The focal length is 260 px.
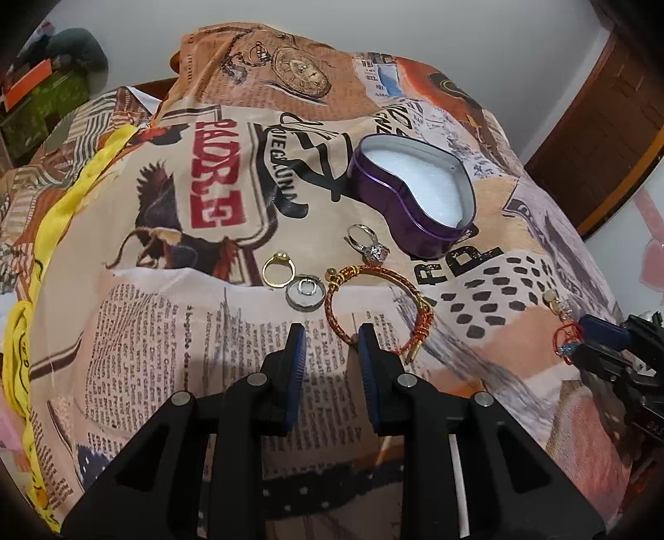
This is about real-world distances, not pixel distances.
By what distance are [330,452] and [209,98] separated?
0.428m

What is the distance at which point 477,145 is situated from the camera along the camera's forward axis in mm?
358

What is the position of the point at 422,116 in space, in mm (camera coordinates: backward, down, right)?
(-311, -223, 132)

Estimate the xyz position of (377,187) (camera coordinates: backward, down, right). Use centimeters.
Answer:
(-16.9, -5.5, 3.1)

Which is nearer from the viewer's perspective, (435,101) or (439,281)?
(439,281)

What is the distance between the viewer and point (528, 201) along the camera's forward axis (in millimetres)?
200

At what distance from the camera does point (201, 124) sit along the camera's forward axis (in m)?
0.176

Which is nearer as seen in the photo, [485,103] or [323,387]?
[323,387]

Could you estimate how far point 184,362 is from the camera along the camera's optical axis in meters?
0.099

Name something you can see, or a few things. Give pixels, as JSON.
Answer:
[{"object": "gold ring", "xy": [279, 269]}, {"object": "red-gold braided bracelet", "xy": [373, 309]}, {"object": "yellow cloth", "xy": [54, 232]}, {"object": "wooden door", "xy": [601, 124]}, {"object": "silver stone ring", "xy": [367, 243]}, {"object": "open purple heart-shaped tin", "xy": [415, 195]}]

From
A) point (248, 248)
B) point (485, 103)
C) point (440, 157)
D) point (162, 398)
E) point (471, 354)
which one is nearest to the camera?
point (162, 398)

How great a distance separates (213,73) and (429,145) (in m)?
0.348

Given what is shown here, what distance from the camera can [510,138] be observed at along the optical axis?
1.460 meters

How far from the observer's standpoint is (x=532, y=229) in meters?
0.172

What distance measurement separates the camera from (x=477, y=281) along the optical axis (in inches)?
5.81

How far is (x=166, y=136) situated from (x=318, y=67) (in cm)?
41.2

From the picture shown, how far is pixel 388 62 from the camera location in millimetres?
524

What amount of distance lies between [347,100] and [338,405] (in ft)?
1.590
